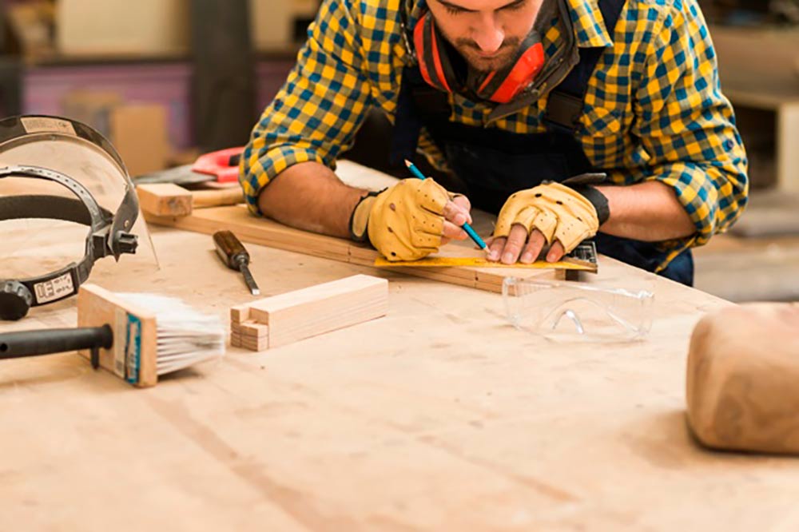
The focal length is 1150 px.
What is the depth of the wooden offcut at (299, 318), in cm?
178.5
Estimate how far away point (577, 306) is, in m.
1.841
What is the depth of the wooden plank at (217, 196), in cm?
261.5
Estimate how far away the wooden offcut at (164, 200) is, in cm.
246.9
